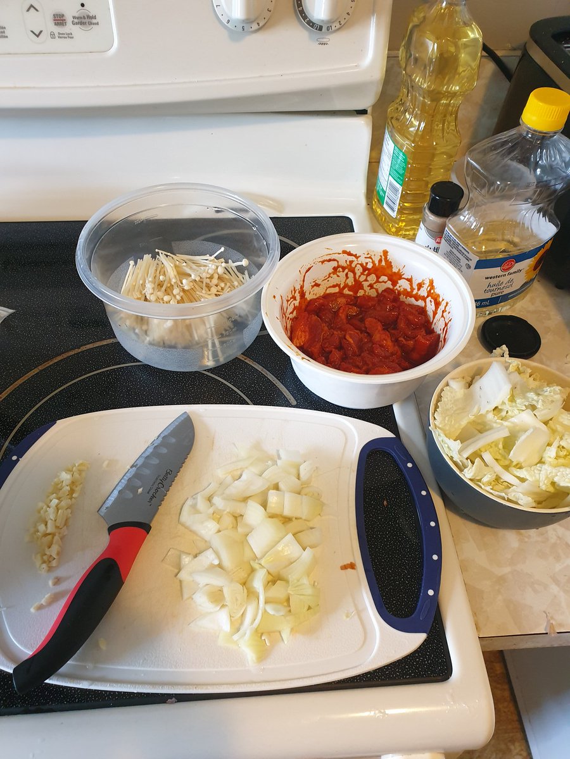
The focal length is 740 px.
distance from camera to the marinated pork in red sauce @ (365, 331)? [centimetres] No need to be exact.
62 cm from the camera.
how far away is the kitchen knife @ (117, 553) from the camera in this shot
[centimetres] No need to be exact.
51 cm or so.
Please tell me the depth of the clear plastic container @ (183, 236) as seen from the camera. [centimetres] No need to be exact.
Roughly 70 cm.
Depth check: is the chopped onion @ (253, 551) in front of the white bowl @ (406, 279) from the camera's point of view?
Yes
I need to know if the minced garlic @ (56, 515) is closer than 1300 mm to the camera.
Yes
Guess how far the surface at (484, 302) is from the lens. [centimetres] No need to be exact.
Somewhere near 67 cm.
